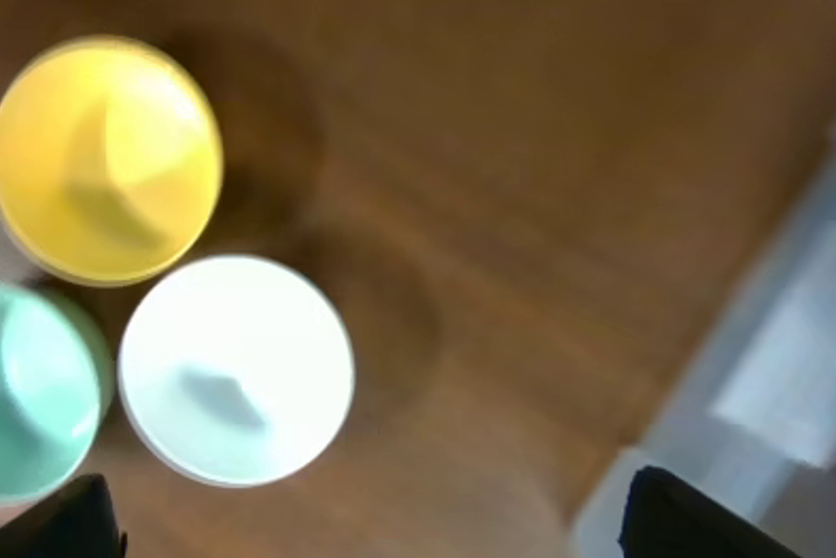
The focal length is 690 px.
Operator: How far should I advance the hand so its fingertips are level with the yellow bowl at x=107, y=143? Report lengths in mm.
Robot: 308 mm.
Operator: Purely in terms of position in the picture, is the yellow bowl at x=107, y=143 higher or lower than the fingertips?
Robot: Higher.
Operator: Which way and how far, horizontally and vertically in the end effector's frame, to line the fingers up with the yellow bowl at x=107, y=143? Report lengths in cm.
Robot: Left 15.5 cm, then down 3.7 cm.
